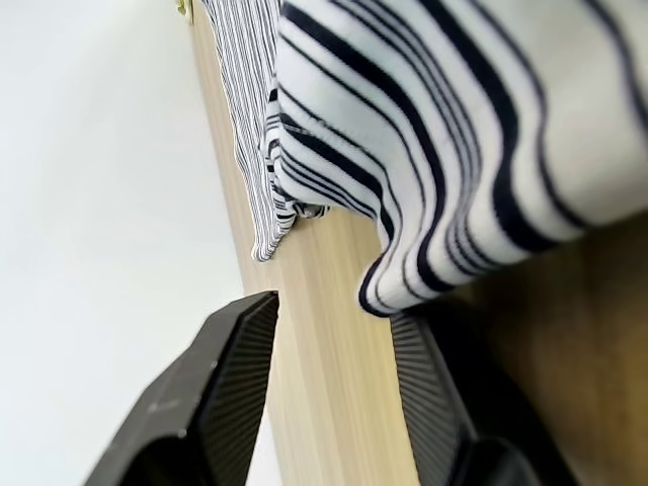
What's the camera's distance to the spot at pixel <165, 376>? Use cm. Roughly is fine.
Roughly 6cm.
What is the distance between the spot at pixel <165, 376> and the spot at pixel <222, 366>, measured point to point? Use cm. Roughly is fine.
Roughly 1cm.
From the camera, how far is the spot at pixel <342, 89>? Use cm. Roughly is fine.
Roughly 6cm.
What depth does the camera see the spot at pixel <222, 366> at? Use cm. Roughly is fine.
Roughly 6cm.
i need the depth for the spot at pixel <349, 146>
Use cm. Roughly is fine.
Roughly 7cm.
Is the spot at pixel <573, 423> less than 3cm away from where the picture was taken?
No.
